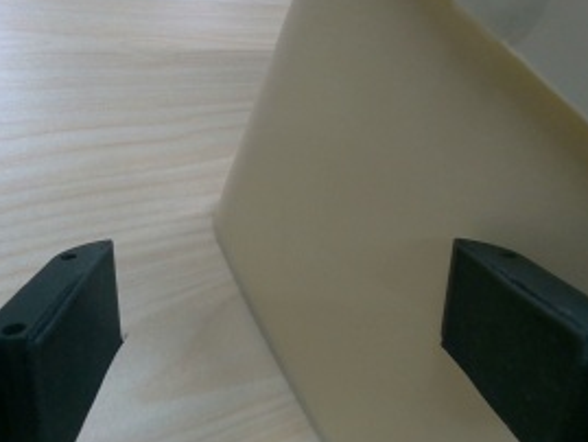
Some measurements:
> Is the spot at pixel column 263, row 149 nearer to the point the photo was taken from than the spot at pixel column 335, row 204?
nope
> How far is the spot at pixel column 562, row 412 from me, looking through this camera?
73 mm
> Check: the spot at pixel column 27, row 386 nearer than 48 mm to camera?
nope
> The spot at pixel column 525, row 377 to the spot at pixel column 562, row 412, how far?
8 mm
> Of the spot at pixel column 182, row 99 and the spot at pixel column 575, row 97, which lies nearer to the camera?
the spot at pixel column 575, row 97
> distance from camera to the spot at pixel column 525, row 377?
79 mm
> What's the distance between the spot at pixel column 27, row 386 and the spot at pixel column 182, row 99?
212 mm
